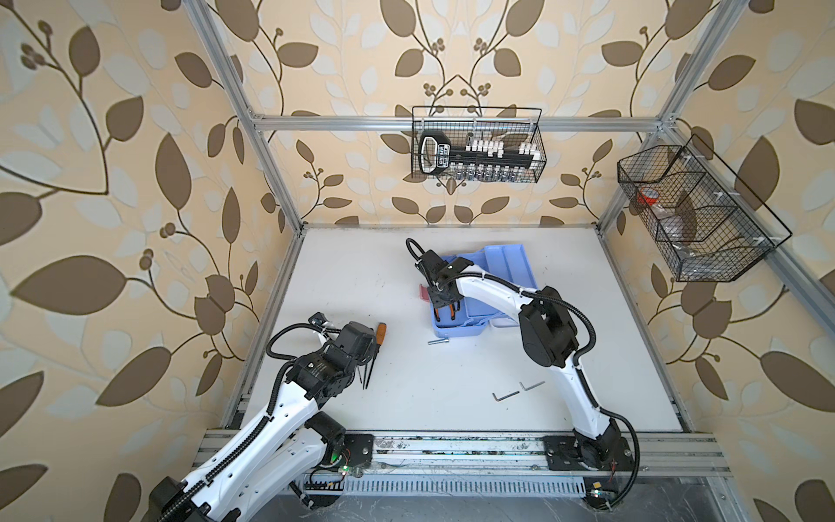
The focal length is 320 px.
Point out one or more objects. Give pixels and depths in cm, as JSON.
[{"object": "aluminium frame", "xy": [297, 217], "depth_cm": 123.0}]
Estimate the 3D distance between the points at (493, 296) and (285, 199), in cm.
86.9
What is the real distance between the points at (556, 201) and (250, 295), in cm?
108.3
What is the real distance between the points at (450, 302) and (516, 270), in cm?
22.7
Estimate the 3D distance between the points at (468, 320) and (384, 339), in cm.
25.6
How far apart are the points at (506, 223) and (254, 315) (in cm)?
94.0
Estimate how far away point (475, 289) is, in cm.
67.3
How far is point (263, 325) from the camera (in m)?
1.02
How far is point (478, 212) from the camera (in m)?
1.22
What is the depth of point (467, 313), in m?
0.89
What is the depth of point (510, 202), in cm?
118.6
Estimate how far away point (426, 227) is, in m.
1.26
